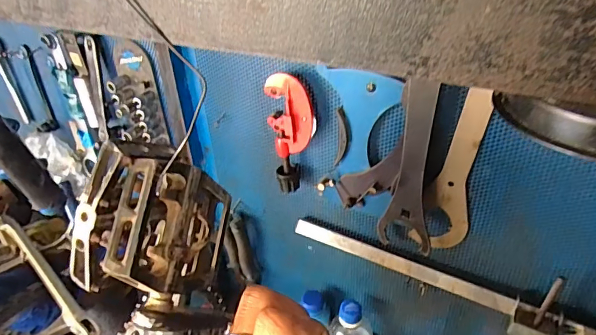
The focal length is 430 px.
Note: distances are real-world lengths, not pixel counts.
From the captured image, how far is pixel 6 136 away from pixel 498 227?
540 mm

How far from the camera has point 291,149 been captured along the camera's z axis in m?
0.502

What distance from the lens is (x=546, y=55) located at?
15.4cm

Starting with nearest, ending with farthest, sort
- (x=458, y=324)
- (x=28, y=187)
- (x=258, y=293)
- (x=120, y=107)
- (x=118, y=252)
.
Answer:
(x=258, y=293)
(x=118, y=252)
(x=28, y=187)
(x=458, y=324)
(x=120, y=107)

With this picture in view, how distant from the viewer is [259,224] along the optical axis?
0.664m

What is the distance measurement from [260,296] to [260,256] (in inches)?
19.89

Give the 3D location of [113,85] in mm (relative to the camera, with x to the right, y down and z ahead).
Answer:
(-259, -116, 605)

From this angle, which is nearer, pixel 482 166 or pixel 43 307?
pixel 482 166

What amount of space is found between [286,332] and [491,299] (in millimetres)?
377

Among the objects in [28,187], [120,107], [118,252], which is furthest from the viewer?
[120,107]

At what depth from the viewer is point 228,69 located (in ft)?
1.794

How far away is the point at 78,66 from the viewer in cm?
64.7

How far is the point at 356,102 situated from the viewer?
1.469 ft

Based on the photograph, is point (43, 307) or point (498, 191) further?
point (43, 307)

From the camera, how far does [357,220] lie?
53.8cm

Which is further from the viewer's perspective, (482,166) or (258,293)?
(482,166)

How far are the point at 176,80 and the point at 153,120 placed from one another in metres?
0.097

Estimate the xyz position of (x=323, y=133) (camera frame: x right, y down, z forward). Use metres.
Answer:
(0.030, -0.041, 0.507)

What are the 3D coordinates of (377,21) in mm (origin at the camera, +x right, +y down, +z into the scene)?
(33, -61, 178)

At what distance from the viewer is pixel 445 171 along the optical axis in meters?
0.448

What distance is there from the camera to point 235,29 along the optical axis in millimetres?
215

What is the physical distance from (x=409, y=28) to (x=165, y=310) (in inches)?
9.41

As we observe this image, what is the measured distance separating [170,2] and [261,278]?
566 mm
